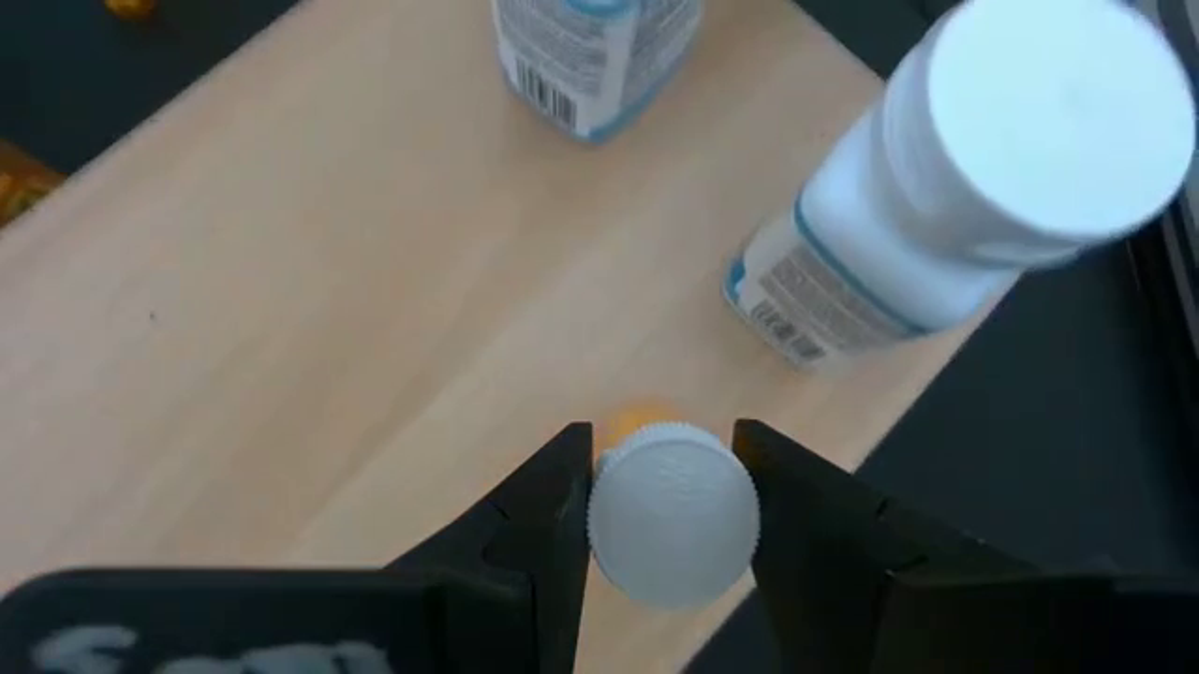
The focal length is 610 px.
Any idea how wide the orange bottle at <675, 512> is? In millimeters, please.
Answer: about 25 mm
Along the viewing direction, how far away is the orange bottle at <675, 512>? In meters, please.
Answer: about 0.088 m
